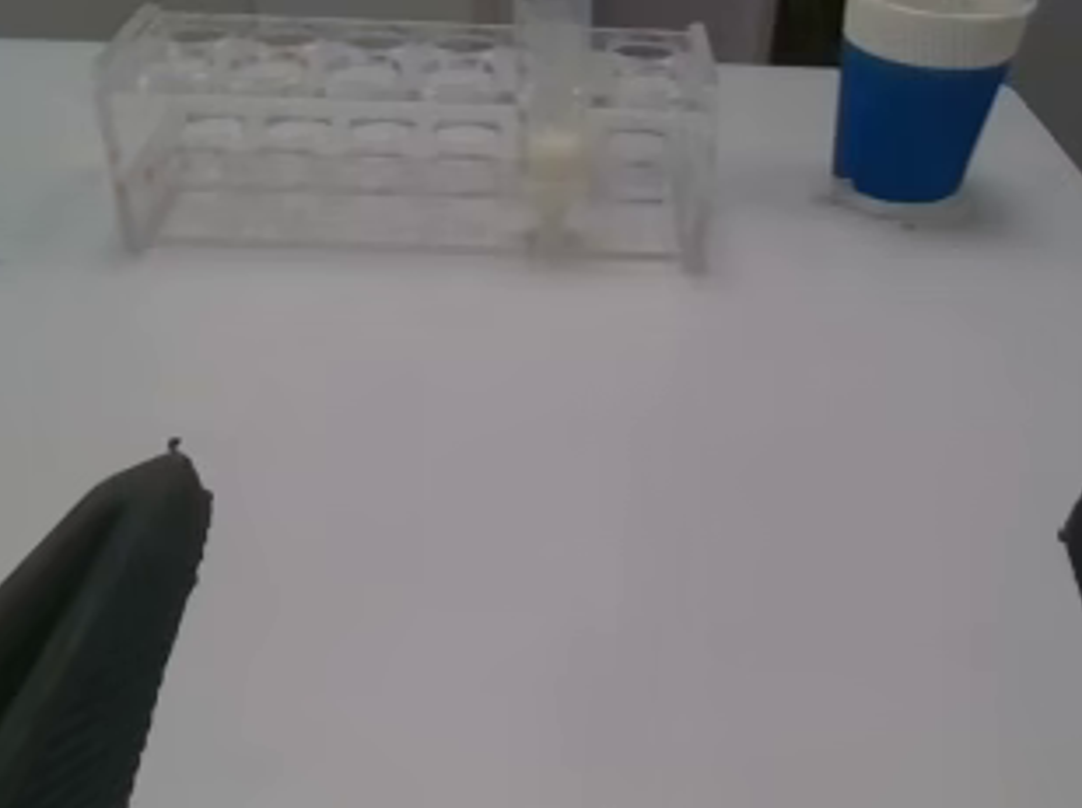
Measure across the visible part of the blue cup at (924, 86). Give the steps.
Actual size ~ 6.3 cm
Endpoints: (842, 78), (995, 94)
Size in pixels = sqrt((995 - 842)**2 + (94 - 78)**2) = 154 px
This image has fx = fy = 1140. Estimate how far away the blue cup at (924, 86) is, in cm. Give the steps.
Distance from the camera = focal length * actual size / size in pixels = 1140 * 6.3 / 154 = 46.6 cm
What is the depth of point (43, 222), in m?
0.483
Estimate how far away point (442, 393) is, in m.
0.395
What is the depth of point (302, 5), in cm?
124.6
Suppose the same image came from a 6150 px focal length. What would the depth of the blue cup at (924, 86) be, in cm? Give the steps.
Distance from the camera = focal length * actual size / size in pixels = 6150 * 6.3 / 154 = 251.6 cm
